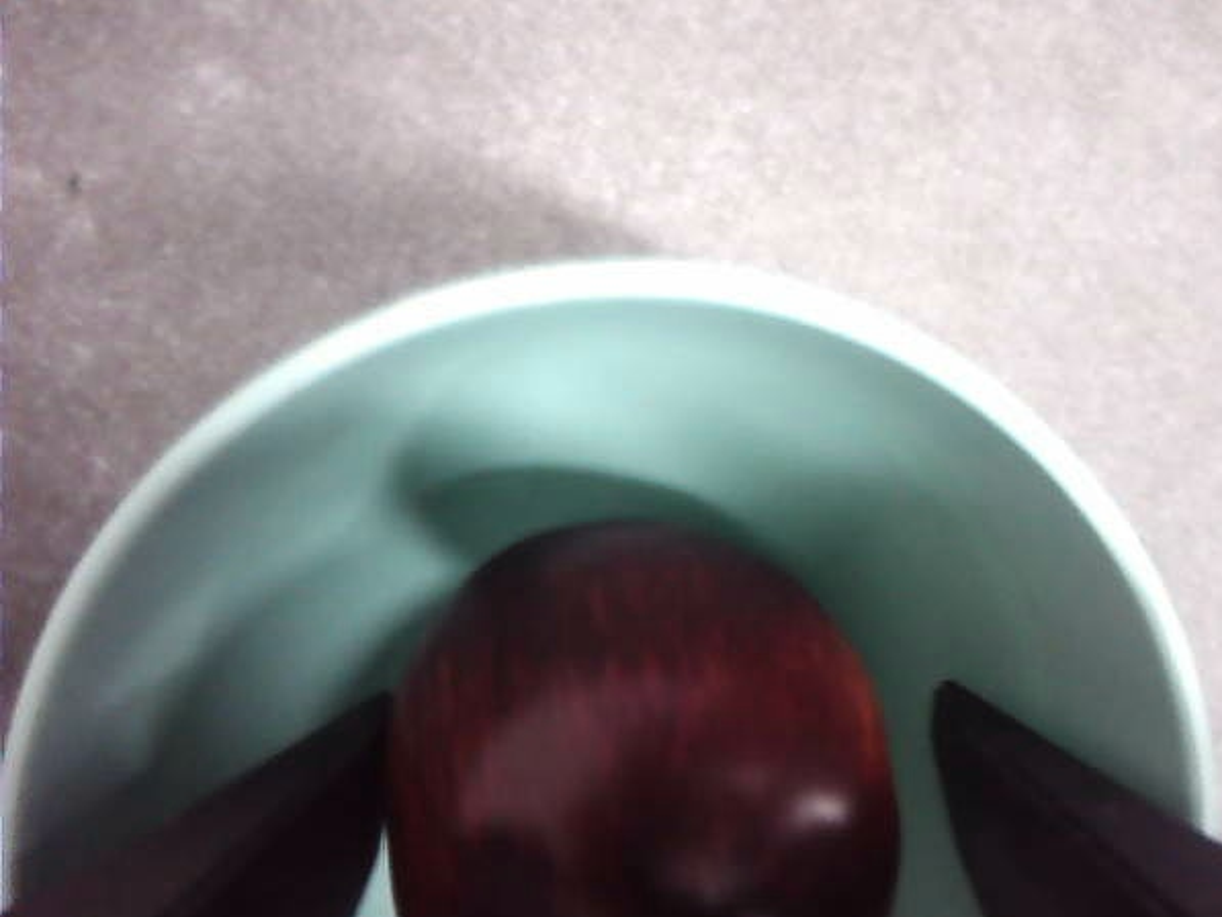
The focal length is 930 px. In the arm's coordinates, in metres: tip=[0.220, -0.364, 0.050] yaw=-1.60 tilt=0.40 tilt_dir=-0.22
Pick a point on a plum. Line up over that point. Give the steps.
Plum: at (645, 758)
Where the gripper would land: (677, 713)
Offset right in the picture ≈ -0.006 m
Offset up in the picture ≈ 0.003 m
Picture right, in the arm's axes = (cos(yaw), sin(yaw)) = (cos(-1.60), sin(-1.60)) = (-0.029, -1.000)
Picture up, in the arm's axes = (-sin(yaw), cos(yaw)) = (1.000, -0.029)
Move = offset right · picture right + offset up · picture up = -0.006 · (-0.029, -1.000) + 0.003 · (1.000, -0.029) = (0.003, 0.006) m
Target = tip + move = (0.220, -0.364) + (0.003, 0.006) = (0.223, -0.358) m
Distance to move = √(0.003² + 0.006²) = 0.007 m
Already lined up (within 0.02 m)? 0.007 < 0.02, so yes
